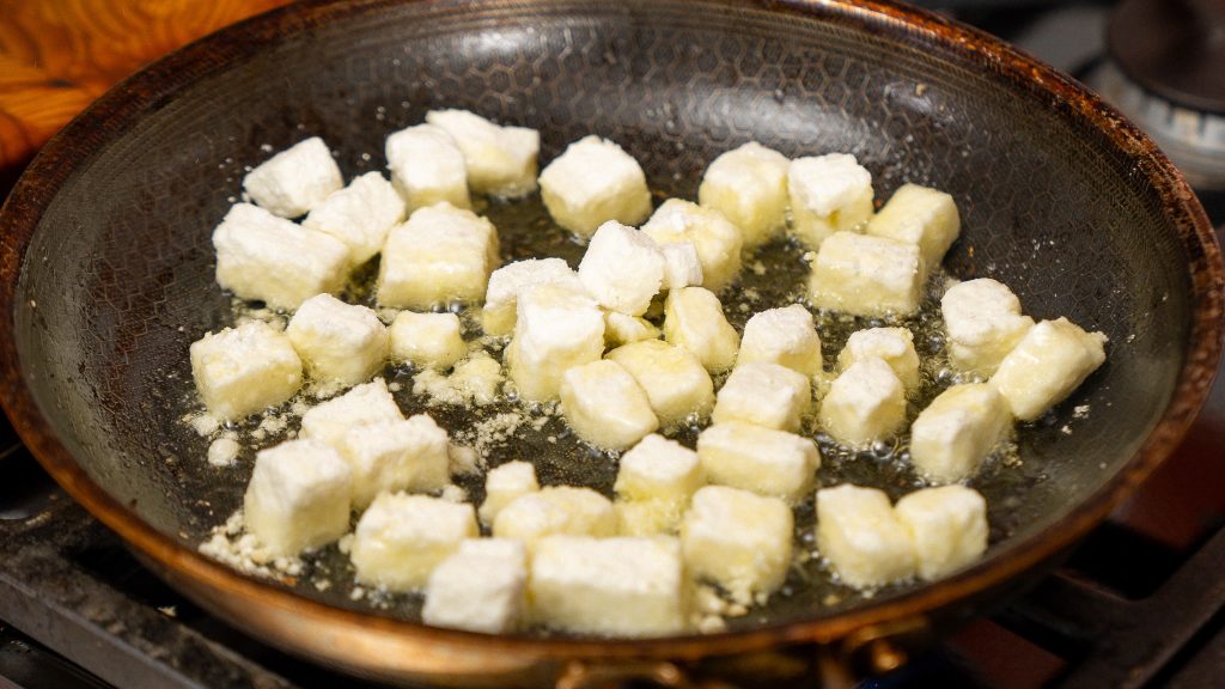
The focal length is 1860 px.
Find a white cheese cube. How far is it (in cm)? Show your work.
Location: (609, 585)
Edge pixels: (531, 580), (683, 591)
Size in the image = sqrt((683 - 531)**2 + (591 - 580)**2) = 152 px
Real size ~ 3.0 cm
Distance = focal length * real size / size in the image = 1860 * 3.0 / 152 = 36.7 cm
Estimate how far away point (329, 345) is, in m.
0.432
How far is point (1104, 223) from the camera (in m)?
0.450
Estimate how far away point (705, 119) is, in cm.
51.7
